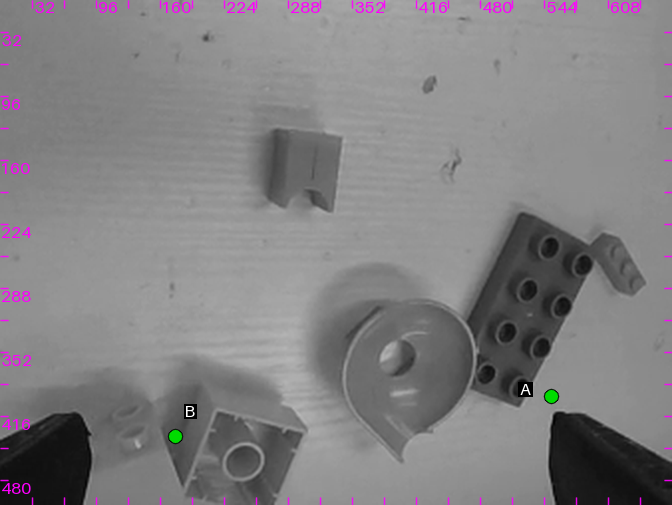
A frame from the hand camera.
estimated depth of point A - 12 inches
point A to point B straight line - 6 inches
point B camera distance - 10 inches
